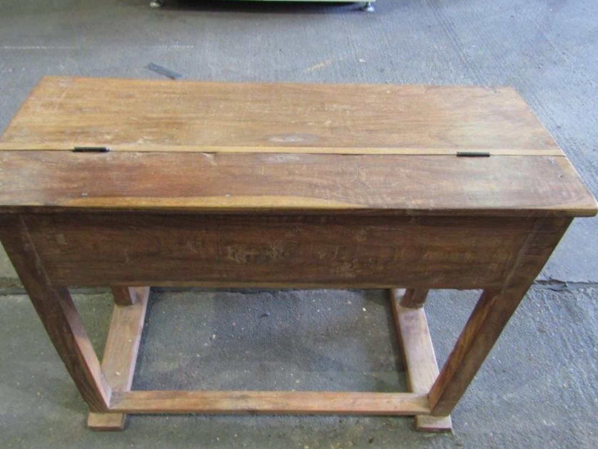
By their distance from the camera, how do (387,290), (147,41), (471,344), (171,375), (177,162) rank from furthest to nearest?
(147,41) > (387,290) > (171,375) > (471,344) > (177,162)

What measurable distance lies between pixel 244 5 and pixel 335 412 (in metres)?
2.53

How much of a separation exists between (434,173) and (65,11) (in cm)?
276

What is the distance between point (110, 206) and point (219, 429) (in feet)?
2.32

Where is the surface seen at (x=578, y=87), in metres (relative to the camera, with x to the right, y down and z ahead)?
(1.31, -0.64, 2.45)

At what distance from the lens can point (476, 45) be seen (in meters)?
2.73

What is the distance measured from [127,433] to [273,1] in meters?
2.60

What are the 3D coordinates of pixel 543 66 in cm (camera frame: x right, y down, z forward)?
(122, -79, 260)

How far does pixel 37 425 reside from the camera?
1.16 metres

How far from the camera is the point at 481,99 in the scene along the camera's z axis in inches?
40.8

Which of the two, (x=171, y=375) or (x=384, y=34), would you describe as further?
(x=384, y=34)

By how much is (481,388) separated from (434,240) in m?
0.69

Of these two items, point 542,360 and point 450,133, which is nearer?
point 450,133

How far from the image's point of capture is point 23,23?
8.83 feet

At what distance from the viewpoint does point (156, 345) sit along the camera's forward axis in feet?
4.41

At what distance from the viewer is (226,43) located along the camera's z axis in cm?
261

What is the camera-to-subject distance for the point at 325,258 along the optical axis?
83 cm

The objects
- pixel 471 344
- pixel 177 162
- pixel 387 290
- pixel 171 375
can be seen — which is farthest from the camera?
pixel 387 290

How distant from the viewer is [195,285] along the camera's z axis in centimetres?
87

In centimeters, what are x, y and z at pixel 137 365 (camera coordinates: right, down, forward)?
(-43, 37, 130)

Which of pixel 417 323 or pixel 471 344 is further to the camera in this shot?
pixel 417 323

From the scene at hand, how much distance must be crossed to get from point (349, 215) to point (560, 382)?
0.95 m

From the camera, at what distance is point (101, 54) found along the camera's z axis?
2461 millimetres
